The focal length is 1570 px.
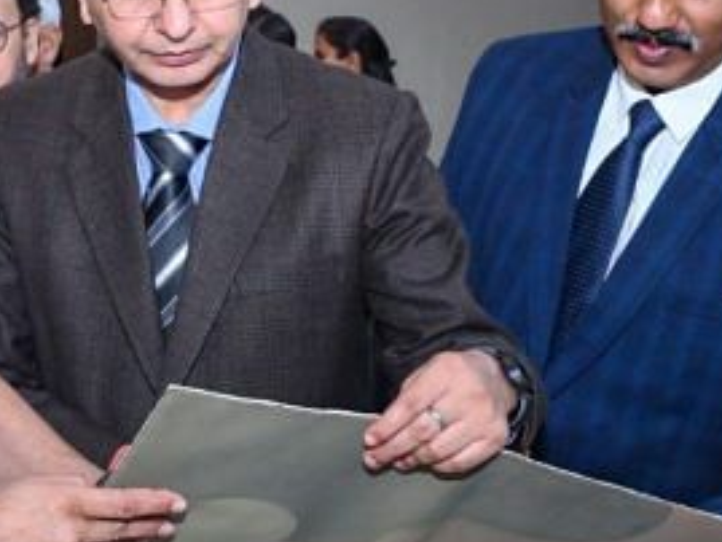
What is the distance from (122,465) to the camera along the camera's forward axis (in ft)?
4.18

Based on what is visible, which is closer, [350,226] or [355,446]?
[355,446]

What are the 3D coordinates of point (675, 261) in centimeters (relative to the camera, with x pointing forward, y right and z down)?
(180, 35, -1)

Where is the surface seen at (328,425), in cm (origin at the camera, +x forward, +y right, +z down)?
(130, -3, 13)

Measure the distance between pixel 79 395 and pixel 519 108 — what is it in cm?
70

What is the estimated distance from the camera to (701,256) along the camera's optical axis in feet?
5.91

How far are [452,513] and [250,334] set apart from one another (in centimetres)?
29

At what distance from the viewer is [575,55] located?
2026mm

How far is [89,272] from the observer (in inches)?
64.5

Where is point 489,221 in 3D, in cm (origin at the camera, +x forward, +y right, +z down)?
(197, 16, -6)

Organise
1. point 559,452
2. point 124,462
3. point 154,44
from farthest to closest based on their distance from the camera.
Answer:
point 559,452
point 154,44
point 124,462

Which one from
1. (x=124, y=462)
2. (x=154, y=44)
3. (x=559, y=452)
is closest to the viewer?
(x=124, y=462)

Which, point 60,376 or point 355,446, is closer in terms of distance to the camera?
point 355,446

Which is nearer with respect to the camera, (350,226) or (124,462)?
(124,462)

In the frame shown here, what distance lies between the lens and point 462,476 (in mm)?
1427

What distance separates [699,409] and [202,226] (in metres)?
0.61

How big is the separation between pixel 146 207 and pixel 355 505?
435 millimetres

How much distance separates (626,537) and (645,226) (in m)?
0.47

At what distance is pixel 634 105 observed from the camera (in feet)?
6.26

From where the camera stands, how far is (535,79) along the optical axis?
2.03 m

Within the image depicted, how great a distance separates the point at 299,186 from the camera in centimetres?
163

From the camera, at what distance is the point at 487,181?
1.99 m

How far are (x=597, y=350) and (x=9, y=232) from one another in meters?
0.67
